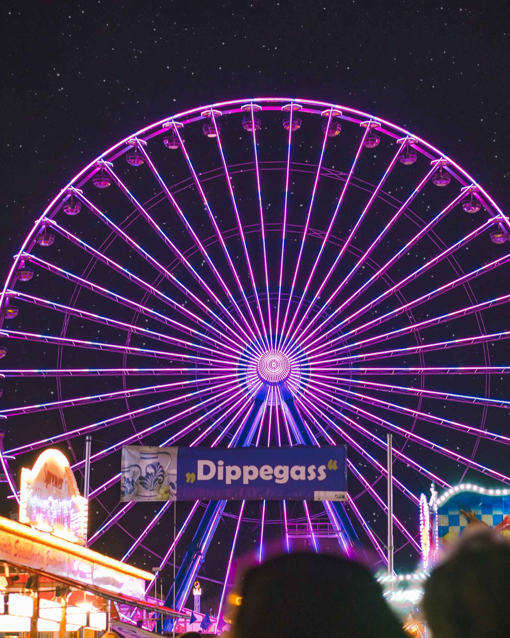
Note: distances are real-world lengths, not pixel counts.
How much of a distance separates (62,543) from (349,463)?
9.72 metres

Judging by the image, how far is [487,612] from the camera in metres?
1.59

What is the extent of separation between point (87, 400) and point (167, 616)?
669 cm

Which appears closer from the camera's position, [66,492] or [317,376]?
[66,492]

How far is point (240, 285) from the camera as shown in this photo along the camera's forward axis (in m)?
25.4

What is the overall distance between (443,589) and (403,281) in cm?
2452

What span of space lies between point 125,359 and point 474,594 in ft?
80.8

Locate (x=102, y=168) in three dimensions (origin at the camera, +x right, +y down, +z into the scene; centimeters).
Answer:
(-371, -367, 2643)

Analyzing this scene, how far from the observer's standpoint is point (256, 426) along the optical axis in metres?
25.3

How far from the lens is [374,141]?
1073 inches

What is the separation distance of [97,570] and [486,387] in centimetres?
1139

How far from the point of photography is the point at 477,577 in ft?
5.24

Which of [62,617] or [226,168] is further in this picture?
[226,168]

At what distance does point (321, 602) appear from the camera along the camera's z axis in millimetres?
1612

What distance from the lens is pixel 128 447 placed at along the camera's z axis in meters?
25.1

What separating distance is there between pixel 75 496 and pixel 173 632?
13548 millimetres

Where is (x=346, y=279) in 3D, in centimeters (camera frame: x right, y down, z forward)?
(218, -93, 2575)

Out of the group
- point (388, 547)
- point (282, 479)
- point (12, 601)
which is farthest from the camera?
point (388, 547)

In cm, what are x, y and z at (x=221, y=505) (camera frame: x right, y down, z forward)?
(-80, 442, 2601)

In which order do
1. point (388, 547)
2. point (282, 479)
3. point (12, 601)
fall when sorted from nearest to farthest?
point (12, 601) → point (282, 479) → point (388, 547)

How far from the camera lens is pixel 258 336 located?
81.7 ft

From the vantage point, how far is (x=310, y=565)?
5.33 ft

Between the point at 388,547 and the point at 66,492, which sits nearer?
the point at 66,492
